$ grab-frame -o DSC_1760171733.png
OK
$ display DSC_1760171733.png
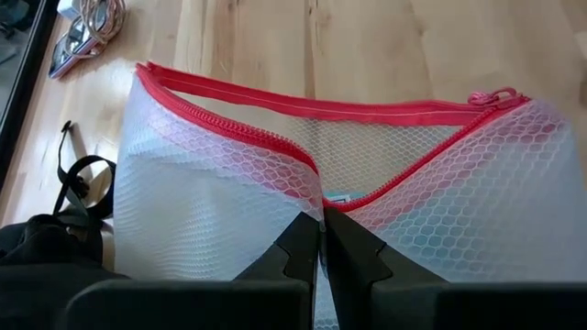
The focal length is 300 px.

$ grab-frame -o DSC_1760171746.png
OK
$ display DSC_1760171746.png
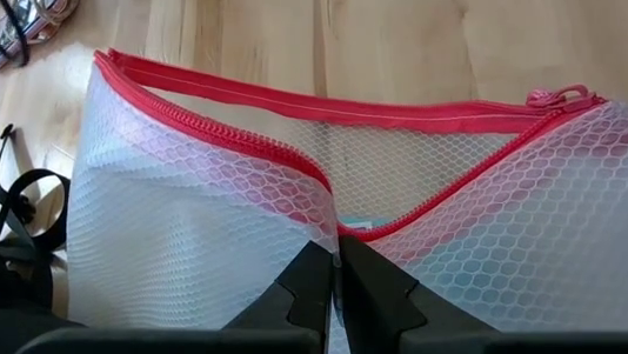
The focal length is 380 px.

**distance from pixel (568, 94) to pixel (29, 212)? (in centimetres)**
43 cm.

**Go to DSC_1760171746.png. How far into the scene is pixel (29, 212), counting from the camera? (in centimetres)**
34 cm.

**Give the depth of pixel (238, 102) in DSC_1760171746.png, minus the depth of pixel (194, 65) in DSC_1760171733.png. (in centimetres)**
-7 cm.

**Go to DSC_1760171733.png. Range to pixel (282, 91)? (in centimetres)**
27 cm.

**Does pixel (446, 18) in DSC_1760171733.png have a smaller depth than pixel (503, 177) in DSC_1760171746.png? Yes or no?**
No.

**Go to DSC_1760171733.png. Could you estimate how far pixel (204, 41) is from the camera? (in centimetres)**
34 cm.

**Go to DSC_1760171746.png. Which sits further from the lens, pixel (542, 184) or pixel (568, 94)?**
Pixel (568, 94).

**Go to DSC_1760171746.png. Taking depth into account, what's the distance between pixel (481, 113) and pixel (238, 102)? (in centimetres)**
16 cm.

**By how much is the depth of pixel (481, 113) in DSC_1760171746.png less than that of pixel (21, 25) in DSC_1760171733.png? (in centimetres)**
272 cm.

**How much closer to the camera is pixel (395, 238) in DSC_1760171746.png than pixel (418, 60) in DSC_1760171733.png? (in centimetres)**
4 cm.

